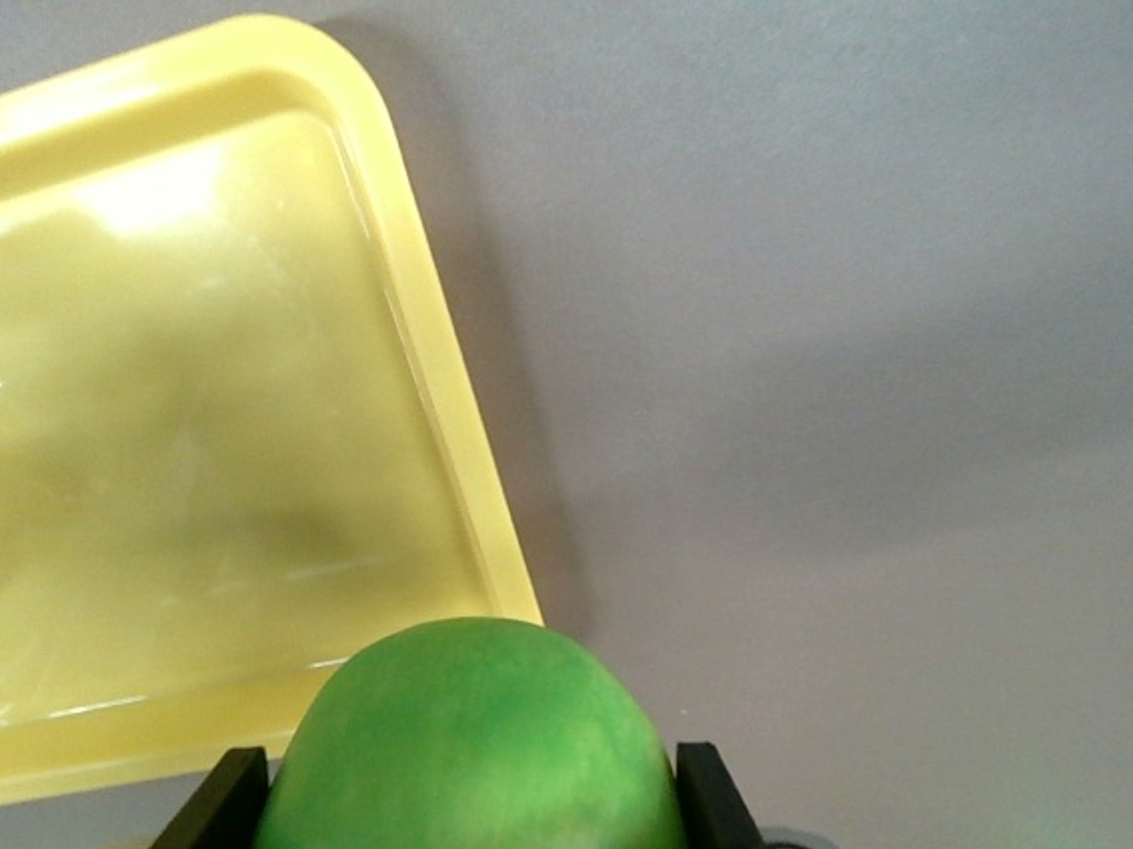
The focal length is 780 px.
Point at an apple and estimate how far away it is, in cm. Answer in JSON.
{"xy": [471, 805], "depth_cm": 10.8}
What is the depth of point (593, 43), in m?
0.240
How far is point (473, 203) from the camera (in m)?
0.263
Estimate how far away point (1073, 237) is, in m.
0.258
